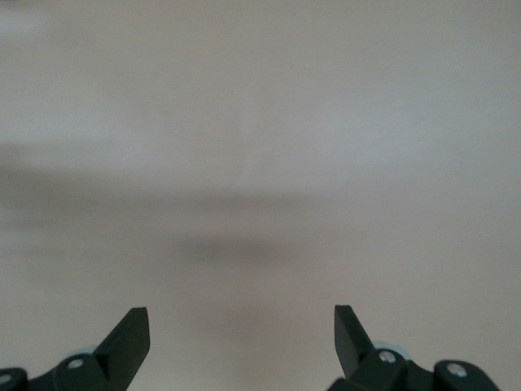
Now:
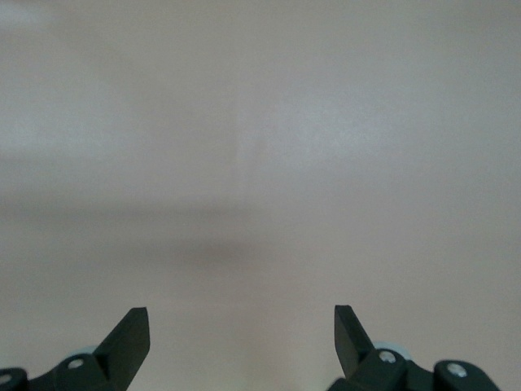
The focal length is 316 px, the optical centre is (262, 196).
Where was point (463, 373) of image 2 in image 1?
on the gripper
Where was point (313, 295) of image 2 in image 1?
[328, 345]
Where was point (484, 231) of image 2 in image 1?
out of view
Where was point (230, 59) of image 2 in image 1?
[232, 64]
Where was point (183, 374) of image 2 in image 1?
out of view
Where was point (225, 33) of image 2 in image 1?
[226, 34]
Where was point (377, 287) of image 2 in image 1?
[408, 343]
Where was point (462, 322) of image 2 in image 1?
out of view
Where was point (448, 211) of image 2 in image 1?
[507, 253]
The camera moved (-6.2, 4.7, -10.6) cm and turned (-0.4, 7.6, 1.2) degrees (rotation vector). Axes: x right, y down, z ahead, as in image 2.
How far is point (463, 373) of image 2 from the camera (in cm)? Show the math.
In image 1: it moves with the camera, so can't triangulate
Estimated depth ≈ 9.2 cm
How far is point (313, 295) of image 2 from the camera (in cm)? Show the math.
In image 1: (328, 345)
Lens distortion: small
Without the rotation = (328, 345) rotated by (0.4, -7.6, -1.2) degrees = (288, 339)
Shift in y = 339 - 295 = 44 px
Pixels from centre = 339 - 196 = 143 px
Depth = (focal length * move down - pixels from centre * move ahead) / shift = (316 * 4.7 - 143 * (-10.6)) / 44 = (1485.2 - (-1515.8)) / 44 = 3001 / 44 = 68.2 cm
